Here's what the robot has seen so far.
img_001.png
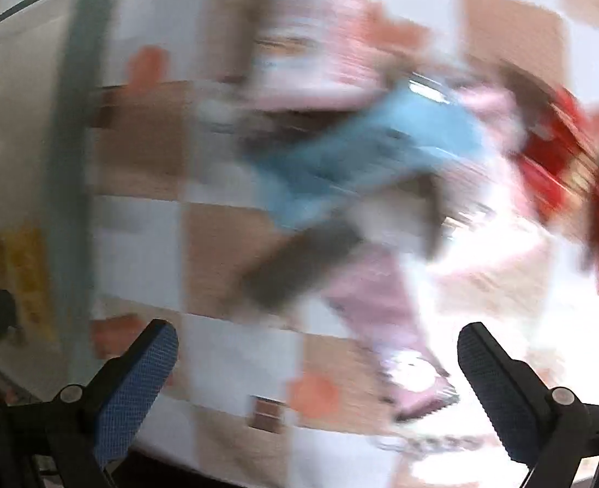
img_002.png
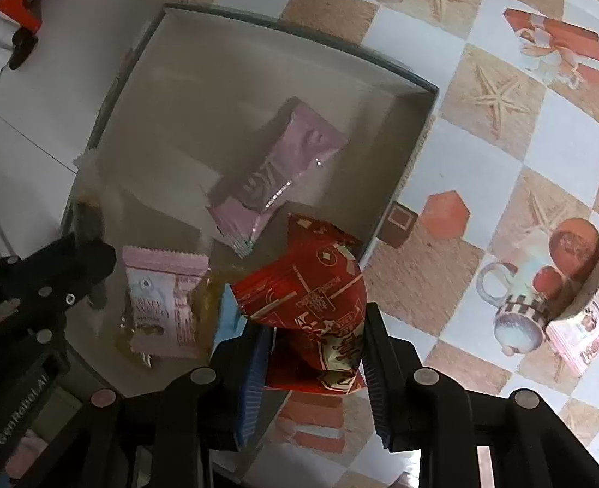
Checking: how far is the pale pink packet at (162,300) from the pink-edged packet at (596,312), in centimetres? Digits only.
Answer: 28.7
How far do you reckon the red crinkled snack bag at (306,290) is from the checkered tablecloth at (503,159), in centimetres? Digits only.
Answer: 16.7
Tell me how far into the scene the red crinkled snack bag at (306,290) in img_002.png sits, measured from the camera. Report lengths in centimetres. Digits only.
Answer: 10.4
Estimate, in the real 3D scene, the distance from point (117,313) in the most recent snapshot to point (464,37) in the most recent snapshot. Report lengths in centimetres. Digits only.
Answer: 34.3
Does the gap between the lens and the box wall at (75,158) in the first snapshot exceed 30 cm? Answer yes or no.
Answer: no
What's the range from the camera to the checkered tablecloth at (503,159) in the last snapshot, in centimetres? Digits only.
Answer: 18.5
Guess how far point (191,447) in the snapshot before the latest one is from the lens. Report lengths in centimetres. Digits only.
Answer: 19.8
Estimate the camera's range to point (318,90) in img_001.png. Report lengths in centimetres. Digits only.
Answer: 14.1
